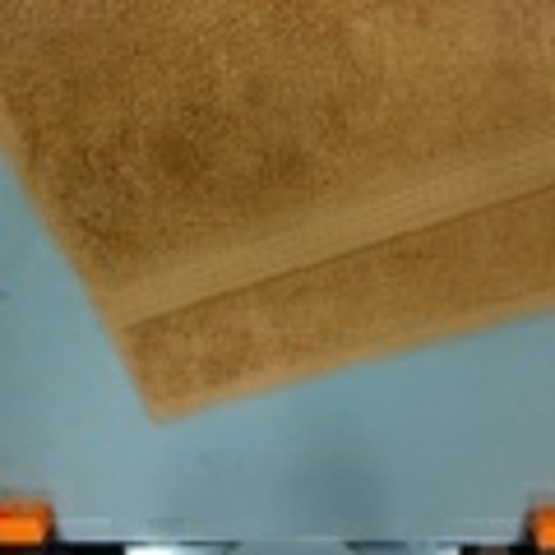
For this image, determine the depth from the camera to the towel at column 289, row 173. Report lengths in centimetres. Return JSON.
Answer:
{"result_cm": 30.4}
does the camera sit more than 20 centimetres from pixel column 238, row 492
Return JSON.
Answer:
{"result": true}
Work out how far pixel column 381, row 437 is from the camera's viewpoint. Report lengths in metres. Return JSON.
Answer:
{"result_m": 0.366}
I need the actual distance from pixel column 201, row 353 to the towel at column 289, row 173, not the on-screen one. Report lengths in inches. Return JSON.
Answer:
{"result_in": 3.9}
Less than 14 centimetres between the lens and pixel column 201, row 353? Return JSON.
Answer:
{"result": false}
